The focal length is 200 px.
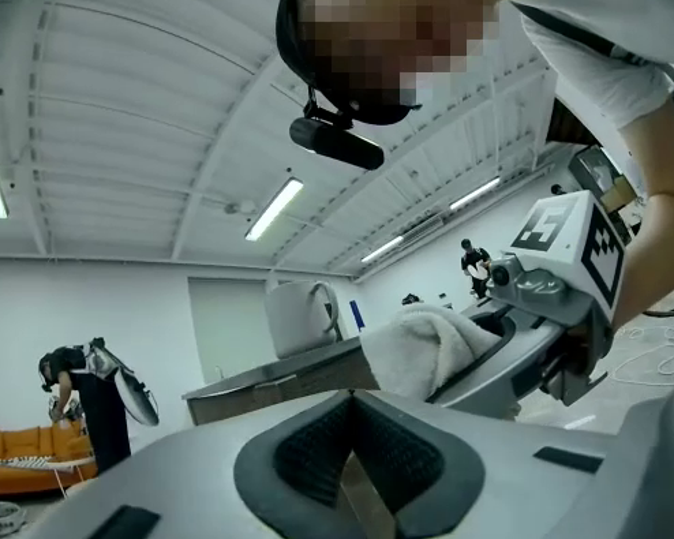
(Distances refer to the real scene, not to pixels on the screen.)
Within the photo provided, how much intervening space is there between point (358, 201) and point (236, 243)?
7.467 feet

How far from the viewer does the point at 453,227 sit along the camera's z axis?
15.099ft

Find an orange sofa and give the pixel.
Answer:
(10, 455)

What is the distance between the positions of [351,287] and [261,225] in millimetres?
3041

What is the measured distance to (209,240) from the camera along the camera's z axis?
320.6cm

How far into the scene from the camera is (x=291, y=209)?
130.18 inches

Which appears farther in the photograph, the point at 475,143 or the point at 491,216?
the point at 491,216

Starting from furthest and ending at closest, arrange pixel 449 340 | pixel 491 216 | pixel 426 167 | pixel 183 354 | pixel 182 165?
1. pixel 491 216
2. pixel 426 167
3. pixel 183 354
4. pixel 182 165
5. pixel 449 340

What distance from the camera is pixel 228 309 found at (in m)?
3.605

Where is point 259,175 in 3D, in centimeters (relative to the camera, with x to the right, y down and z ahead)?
(-99.5, -123.0, 252.7)

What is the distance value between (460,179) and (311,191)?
291.0cm

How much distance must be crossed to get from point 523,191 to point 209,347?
723.2 centimetres

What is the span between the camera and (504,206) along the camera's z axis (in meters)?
3.967

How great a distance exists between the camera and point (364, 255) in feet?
16.478

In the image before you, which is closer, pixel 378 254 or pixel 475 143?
pixel 475 143

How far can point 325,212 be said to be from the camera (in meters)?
3.559

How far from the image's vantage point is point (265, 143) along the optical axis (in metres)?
2.164

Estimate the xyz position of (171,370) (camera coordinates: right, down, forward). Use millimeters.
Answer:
(-2496, 1428, 2398)
